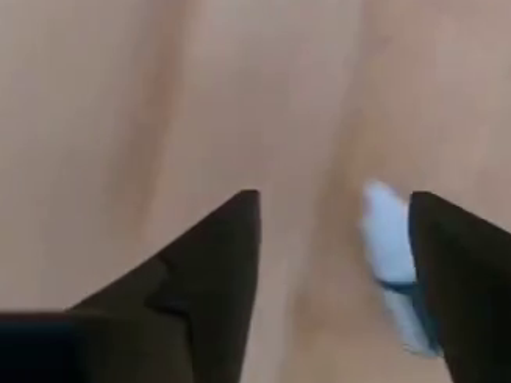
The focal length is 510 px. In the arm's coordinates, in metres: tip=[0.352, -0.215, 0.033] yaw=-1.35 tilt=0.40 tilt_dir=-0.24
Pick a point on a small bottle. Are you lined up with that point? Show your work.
Small bottle: at (386, 208)
Spot straight below the gripper: (303, 197)
Offset right in the picture ≈ 0.025 m
Offset up in the picture ≈ -0.004 m
Picture right, in the arm's axes = (cos(yaw), sin(yaw)) = (cos(-1.35), sin(-1.35)) = (0.219, -0.976)
Picture up, in the arm's axes = (-sin(yaw), cos(yaw)) = (0.976, 0.219)
Move = offset right × picture right + offset up × picture up = 0.025 × (0.219, -0.976) + (-0.004) × (0.976, 0.219) = (0.002, -0.025) m
New position = tip + move = (0.352, -0.215) + (0.002, -0.025) = (0.354, -0.240) m
Length of the move = √(0.002² + (-0.025)²) = 0.025 m
Lined up (within 0.02 m)? 0.025 ≥ 0.02, so no
